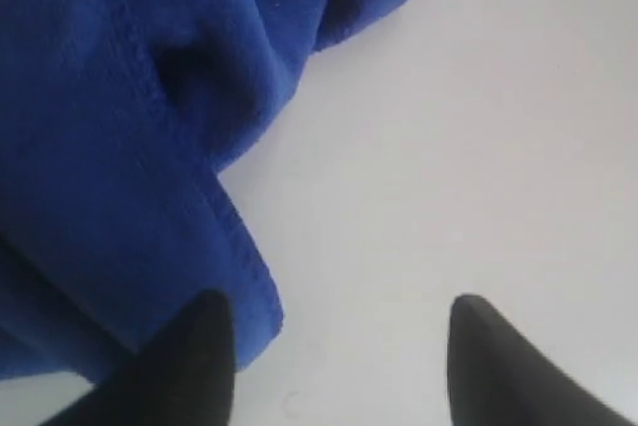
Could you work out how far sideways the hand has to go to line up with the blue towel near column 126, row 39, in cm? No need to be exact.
4 to the left
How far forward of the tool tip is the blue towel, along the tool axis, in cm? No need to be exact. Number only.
3
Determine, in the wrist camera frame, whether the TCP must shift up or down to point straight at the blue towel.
up
